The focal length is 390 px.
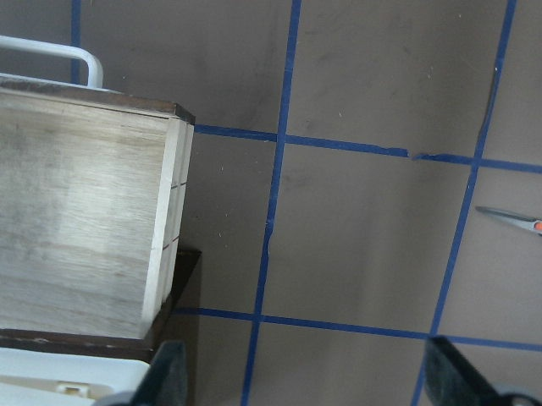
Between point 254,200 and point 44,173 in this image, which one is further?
point 254,200

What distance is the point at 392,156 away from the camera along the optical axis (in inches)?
18.60

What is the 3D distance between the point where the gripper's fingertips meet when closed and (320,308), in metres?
0.37

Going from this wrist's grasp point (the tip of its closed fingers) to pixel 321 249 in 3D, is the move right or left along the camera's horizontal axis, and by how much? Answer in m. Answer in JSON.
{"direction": "right", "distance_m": 0.050}

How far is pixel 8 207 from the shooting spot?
1.193ft

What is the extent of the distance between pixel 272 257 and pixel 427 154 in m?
0.23

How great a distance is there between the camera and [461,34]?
440mm

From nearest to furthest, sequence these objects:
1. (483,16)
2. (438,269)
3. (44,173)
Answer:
(44,173) < (483,16) < (438,269)

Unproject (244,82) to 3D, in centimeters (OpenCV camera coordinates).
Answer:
(-3.2, -14.1, 45.3)

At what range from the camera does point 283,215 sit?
49.0 centimetres

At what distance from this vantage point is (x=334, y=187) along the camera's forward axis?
0.48m

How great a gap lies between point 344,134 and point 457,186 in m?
0.15

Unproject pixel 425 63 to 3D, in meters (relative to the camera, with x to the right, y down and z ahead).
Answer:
(0.175, -0.161, 0.448)

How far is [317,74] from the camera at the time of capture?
1.478 feet

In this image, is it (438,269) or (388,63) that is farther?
(438,269)

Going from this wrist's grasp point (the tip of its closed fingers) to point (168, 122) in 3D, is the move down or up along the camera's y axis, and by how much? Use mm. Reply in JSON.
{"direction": "up", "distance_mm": 123}

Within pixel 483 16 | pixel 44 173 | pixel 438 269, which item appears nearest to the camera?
pixel 44 173

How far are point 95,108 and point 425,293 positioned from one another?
44.1 cm

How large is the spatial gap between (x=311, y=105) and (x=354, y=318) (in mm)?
282

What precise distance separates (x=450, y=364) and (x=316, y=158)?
1.200ft

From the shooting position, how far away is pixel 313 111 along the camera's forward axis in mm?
460

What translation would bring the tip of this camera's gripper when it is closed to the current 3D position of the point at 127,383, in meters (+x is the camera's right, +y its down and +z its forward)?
(-0.116, 0.071, 0.122)

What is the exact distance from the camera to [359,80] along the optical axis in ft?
1.48

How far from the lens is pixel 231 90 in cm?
45.5

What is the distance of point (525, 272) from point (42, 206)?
56.6 cm

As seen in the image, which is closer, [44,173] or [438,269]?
[44,173]

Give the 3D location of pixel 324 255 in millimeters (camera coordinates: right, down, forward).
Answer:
(67, 66, 502)
